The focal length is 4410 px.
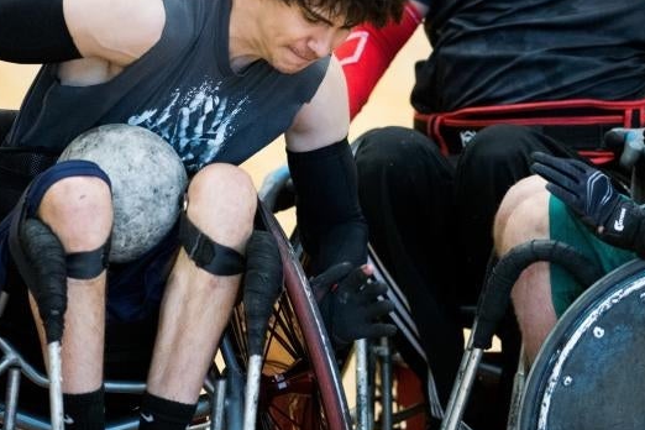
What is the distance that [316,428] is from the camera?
7538mm

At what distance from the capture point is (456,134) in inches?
347

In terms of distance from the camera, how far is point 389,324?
24.9ft

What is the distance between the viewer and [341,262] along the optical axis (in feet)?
24.8

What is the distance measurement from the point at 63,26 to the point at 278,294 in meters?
0.54

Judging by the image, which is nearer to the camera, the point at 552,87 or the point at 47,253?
the point at 47,253

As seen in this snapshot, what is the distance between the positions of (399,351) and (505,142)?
1.72ft

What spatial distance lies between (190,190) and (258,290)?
243mm

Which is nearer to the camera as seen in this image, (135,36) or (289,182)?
(135,36)

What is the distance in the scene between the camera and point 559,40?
8.79 m

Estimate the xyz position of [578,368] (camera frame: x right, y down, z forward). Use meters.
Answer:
(0.40, 0.24, 6.80)

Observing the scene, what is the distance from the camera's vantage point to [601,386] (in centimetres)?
680

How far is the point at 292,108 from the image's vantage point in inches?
292

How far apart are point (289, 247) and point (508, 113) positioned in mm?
1652

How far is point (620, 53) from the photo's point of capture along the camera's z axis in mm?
8764

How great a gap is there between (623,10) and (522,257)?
67.4 inches

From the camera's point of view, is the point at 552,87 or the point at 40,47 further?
the point at 552,87

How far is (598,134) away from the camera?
8.62m

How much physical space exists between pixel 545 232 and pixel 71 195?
1031 millimetres

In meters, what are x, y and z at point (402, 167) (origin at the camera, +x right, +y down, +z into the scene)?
(0.15, -0.09, 8.28)

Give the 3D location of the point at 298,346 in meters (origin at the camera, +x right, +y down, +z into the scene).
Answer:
(-0.04, 0.23, 7.55)
